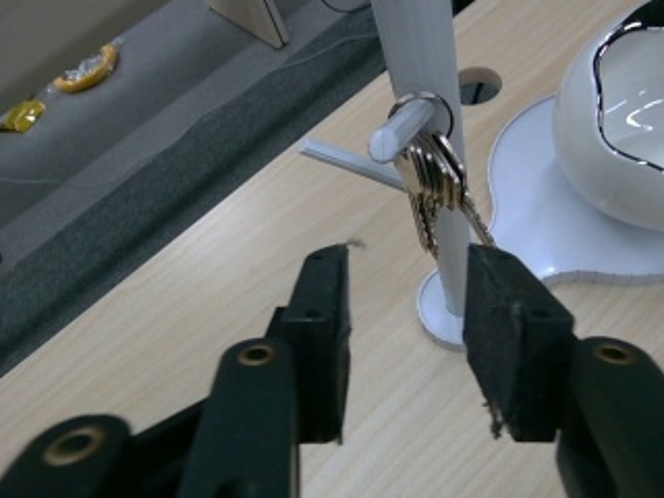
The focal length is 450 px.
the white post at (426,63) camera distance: 0.126 metres
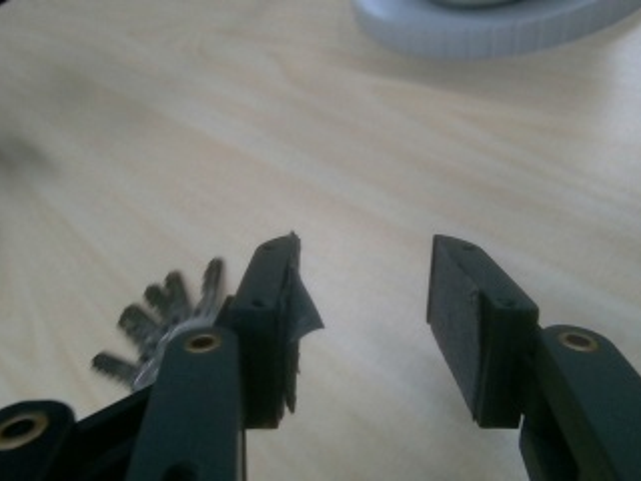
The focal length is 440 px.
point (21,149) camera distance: 0.302 metres
